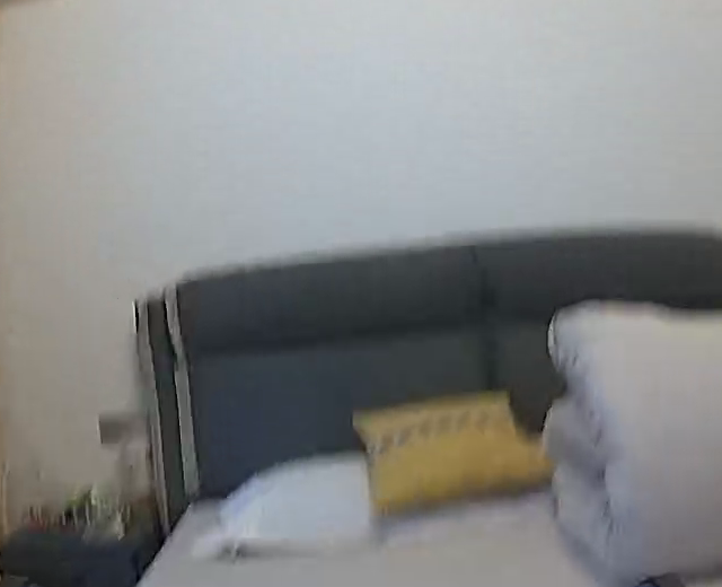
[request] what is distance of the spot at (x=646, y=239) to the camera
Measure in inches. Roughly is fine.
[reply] 92 in
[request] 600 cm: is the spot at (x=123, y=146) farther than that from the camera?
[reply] no
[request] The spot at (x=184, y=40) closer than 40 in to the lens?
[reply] no
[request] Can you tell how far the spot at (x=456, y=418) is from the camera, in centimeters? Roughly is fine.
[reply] 174 cm
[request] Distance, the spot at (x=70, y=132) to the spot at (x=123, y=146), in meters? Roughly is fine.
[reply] 0.22 m
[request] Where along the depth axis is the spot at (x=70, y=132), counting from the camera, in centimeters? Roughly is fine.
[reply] 230 cm
